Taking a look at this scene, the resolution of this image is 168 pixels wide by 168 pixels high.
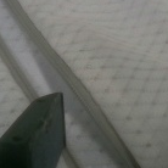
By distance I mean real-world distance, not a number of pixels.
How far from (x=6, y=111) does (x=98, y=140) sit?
0.160 feet

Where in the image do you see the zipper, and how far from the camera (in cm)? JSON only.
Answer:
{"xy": [62, 68], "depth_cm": 14.4}

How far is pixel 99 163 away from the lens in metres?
0.13

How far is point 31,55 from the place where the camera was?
0.15 m

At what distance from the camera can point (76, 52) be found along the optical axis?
5.73 inches

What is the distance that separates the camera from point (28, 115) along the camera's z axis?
0.09 meters

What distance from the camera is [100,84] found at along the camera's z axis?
139mm

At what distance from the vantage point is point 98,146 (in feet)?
0.44

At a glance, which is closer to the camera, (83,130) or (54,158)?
(54,158)

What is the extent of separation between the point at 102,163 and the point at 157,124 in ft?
0.11

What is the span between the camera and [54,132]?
92 millimetres

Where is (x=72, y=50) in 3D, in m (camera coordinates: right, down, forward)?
(-0.006, -0.018, 0.146)

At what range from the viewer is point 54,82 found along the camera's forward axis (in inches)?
5.65

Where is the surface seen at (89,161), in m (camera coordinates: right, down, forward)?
(0.003, 0.038, 0.130)

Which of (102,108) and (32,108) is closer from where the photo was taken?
(32,108)

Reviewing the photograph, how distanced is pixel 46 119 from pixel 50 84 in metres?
0.06

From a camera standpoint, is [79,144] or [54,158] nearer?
[54,158]

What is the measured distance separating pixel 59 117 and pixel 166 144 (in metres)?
0.06
